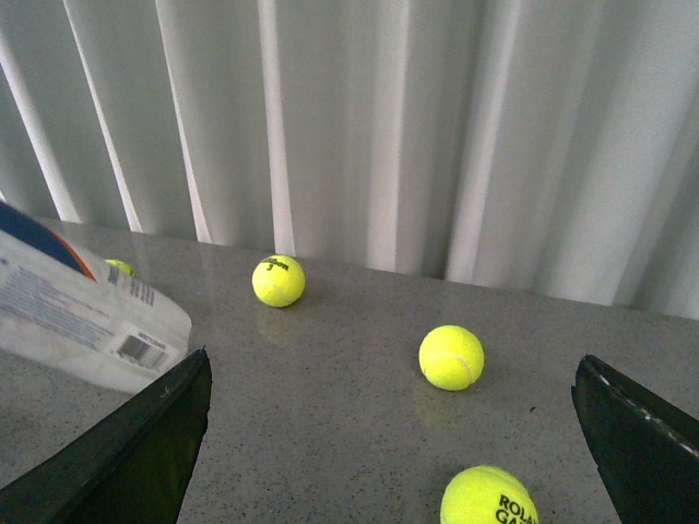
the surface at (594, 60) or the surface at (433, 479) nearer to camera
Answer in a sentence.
The surface at (433, 479) is nearer the lens.
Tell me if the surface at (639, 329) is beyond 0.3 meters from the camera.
yes
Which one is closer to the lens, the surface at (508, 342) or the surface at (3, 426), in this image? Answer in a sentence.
The surface at (3, 426) sits closer.
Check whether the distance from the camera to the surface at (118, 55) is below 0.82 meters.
yes
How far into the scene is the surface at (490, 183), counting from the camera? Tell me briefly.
About 0.570 meters from the camera.
